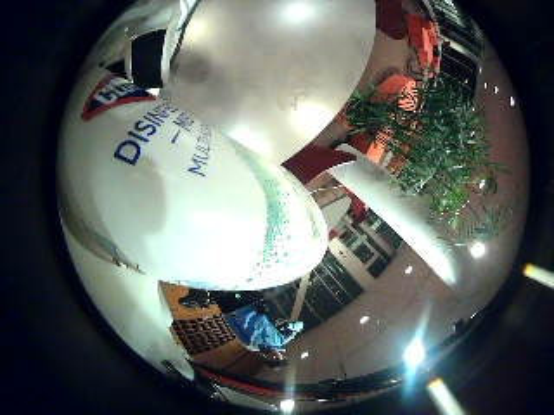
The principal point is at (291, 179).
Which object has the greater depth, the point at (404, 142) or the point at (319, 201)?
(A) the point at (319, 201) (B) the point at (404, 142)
A
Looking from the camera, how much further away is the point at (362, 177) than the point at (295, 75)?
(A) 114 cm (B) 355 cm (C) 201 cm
A
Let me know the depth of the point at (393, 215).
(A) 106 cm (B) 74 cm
A
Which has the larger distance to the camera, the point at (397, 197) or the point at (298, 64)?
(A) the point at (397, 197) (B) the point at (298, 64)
A
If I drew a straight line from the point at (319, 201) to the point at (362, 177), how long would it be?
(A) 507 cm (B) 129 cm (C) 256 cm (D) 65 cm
B
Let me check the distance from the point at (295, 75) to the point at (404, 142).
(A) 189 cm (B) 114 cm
B
